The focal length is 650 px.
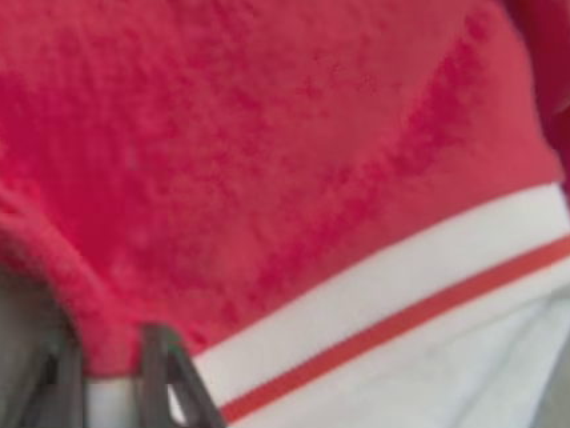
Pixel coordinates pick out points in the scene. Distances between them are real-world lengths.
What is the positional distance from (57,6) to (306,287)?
6.8 cm

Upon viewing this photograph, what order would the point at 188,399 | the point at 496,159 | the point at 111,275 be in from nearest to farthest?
the point at 188,399 → the point at 111,275 → the point at 496,159

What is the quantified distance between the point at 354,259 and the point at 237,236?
0.021 metres

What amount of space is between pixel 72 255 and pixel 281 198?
3.8 cm

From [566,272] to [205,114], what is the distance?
70mm

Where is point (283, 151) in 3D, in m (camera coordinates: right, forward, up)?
(-0.001, 0.119, 0.011)

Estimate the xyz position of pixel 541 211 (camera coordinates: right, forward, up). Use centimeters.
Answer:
(4.5, 12.9, 0.0)

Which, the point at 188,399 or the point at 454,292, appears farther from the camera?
the point at 454,292

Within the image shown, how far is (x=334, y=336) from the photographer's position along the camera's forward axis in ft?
0.375

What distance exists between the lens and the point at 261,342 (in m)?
0.112

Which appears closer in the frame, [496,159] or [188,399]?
[188,399]

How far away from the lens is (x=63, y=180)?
0.358ft

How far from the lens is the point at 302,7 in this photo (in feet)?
0.401

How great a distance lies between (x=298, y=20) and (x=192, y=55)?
0.064 feet

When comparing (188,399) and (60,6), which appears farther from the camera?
(60,6)

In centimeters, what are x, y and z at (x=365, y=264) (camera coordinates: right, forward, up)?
(1.4, 12.0, -0.9)

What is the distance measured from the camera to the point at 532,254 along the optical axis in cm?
12.6

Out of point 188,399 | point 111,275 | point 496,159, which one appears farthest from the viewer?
point 496,159

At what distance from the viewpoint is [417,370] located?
0.378 ft

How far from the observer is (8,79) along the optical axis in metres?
0.110

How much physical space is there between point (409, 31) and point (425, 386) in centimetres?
6.2

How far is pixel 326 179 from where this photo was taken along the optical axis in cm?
12.2

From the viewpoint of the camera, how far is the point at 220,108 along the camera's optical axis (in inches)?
4.62
